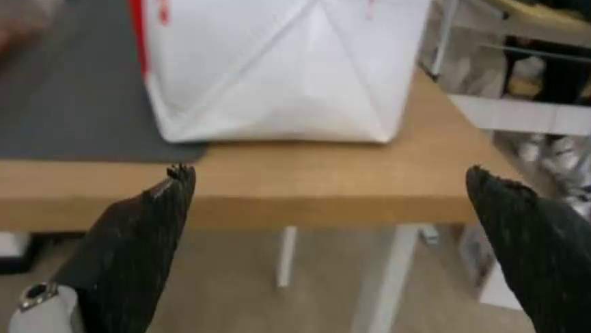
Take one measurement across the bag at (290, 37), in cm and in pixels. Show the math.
True size ≈ 23.6 cm
Endpoints: (137, 37), (421, 37)
Apparent size = 421 − 137 = 284 px
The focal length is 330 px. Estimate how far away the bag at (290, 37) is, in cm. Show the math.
Depth = focal length × true size ÷ apparent size = 330 × 23.6 ÷ 284 = 27.4 cm
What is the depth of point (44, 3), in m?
0.394
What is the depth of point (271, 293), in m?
1.252
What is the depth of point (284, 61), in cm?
26.4
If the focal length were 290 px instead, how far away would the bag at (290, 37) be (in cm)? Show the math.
Depth = focal length × true size ÷ apparent size = 290 × 23.6 ÷ 284 = 24.1 cm
